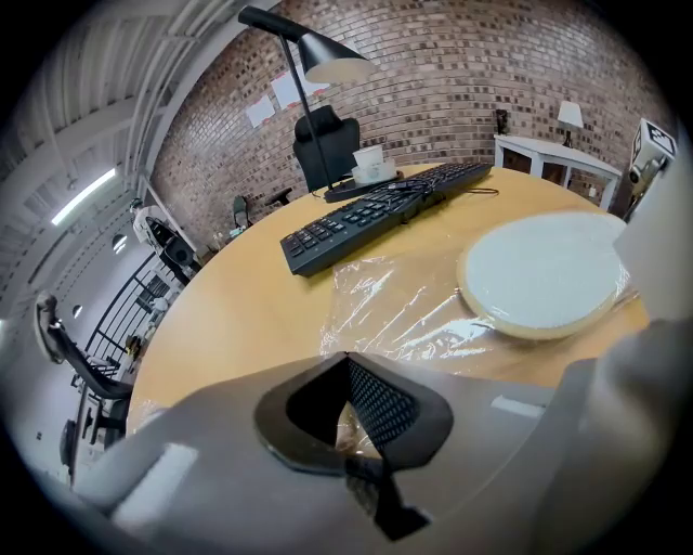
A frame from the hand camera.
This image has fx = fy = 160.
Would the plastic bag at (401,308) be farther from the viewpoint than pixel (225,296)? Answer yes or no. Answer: no
